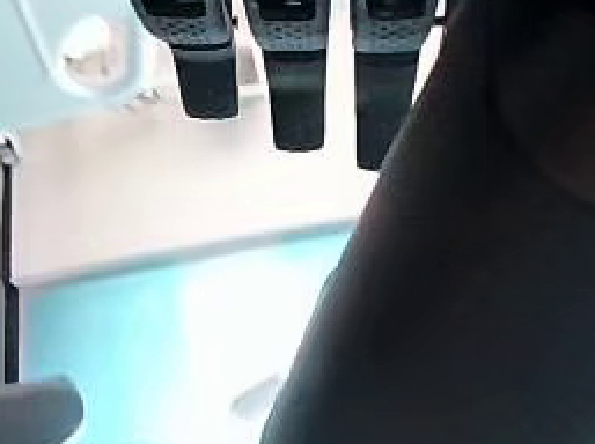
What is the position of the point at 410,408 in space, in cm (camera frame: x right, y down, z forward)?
(1.1, 1.7, 6.4)

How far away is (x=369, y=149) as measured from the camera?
17.6 cm

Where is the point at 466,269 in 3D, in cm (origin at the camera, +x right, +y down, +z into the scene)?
(1.4, 0.4, 5.8)

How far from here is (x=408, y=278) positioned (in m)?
0.060

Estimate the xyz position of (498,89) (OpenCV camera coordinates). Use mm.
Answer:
(16, -10, 54)

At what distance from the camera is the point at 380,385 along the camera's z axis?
6.4 centimetres

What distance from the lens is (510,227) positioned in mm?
55

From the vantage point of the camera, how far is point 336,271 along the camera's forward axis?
0.218ft

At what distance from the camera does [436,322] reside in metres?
0.060

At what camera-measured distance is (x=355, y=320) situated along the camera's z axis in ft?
0.209

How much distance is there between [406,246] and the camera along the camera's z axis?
60 mm

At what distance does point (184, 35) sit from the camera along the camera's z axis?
13.6 centimetres
